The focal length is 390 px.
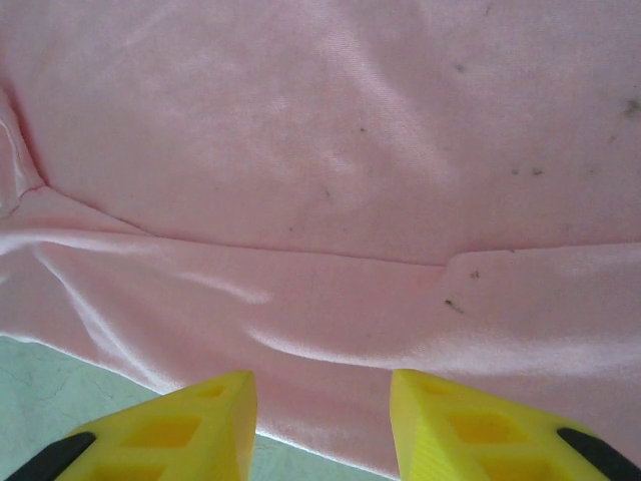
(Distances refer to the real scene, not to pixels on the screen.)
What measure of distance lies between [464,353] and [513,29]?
110mm

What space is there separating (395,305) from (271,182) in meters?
0.072

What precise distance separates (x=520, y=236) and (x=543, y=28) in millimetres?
66

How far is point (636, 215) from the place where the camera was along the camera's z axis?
0.117 meters

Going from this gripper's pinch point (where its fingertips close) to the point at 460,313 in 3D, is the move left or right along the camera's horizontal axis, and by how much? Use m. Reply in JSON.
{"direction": "right", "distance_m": 0.050}

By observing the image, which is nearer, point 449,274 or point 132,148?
point 449,274

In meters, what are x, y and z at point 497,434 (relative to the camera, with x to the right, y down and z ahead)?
(0.033, 0.035, 0.070)

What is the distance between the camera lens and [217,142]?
180 mm

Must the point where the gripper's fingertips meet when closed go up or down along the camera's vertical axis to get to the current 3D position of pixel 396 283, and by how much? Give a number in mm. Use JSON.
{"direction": "up", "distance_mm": 19}

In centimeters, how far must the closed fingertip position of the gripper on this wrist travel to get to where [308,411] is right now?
8.6

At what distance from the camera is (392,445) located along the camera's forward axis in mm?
154

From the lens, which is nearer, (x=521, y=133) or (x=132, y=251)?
(x=521, y=133)

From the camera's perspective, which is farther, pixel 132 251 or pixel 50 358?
pixel 50 358

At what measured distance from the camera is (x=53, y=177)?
23.5cm

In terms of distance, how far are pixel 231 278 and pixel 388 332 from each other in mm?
75

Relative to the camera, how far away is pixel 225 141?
178 millimetres

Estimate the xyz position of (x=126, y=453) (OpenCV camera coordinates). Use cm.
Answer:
(-2.8, 3.2, 5.9)

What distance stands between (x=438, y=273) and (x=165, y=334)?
14.1cm

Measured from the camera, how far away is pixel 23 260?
0.253 m

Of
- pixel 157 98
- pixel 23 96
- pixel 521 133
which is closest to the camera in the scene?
pixel 521 133

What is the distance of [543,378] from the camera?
130 mm

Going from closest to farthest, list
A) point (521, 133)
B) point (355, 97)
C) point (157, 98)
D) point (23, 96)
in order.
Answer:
point (521, 133)
point (355, 97)
point (157, 98)
point (23, 96)

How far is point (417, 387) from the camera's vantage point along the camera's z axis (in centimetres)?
7.9

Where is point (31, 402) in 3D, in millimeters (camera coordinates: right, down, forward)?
(-193, 109, 265)

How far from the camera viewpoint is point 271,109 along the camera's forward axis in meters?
0.167

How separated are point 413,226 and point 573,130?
0.058 m

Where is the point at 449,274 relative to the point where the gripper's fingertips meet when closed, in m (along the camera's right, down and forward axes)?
(0.046, -0.024, 0.048)
